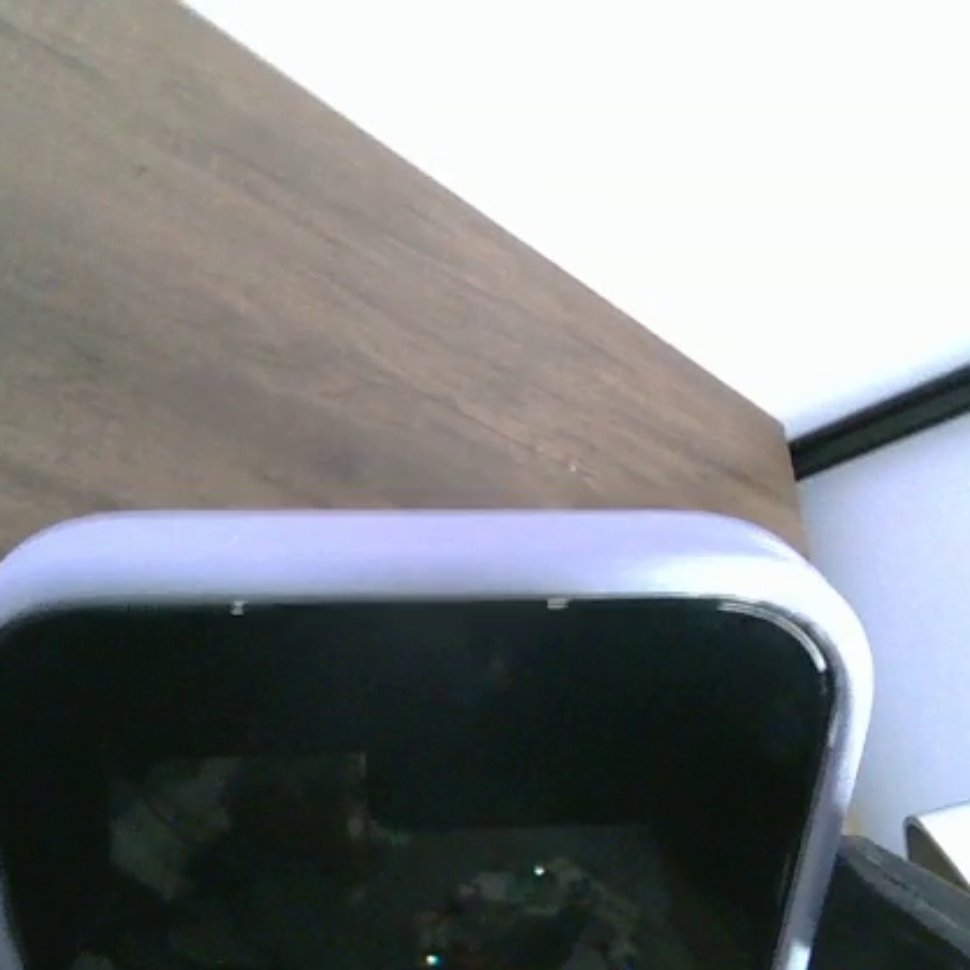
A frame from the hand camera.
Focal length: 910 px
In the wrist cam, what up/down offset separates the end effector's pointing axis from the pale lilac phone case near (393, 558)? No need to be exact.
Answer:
Up by 4 cm
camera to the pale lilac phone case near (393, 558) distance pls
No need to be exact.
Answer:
7 cm
